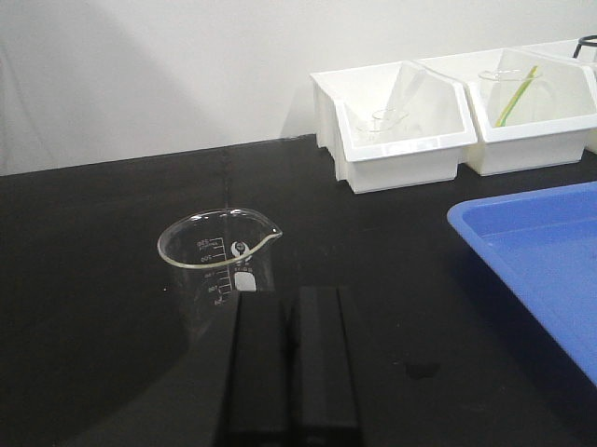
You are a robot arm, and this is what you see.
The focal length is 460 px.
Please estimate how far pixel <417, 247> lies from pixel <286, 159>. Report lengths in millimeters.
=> About 303mm apart.
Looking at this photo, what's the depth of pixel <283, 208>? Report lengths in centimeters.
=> Estimated at 55.4cm.
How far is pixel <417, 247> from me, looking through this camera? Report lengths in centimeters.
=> Maybe 44.8cm.
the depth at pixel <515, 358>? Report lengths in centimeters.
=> Its depth is about 31.7cm.
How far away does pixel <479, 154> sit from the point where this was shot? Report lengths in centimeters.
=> About 56.0cm from the camera.
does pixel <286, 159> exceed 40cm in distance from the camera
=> yes
